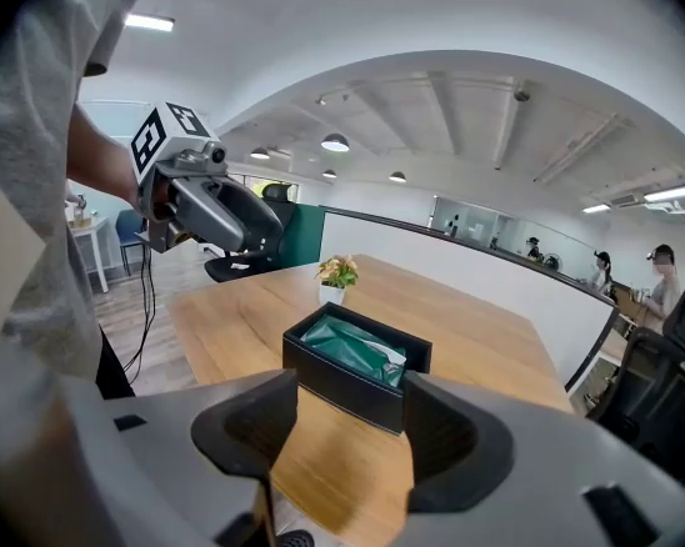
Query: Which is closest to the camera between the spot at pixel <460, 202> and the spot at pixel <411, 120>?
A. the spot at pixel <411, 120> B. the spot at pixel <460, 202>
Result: A
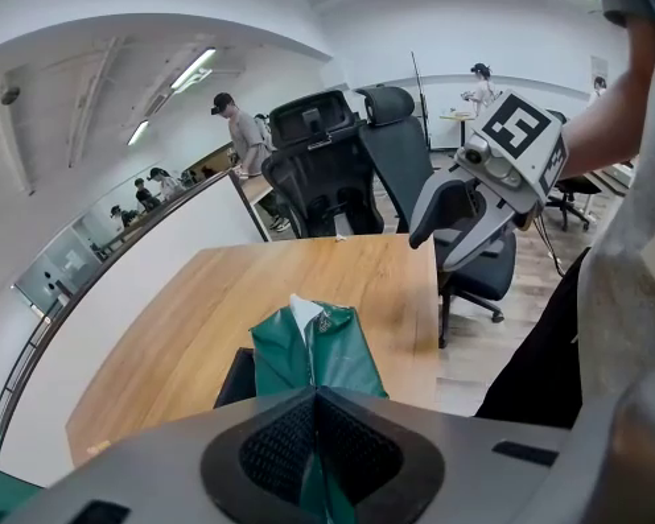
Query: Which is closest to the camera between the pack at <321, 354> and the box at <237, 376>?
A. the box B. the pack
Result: B
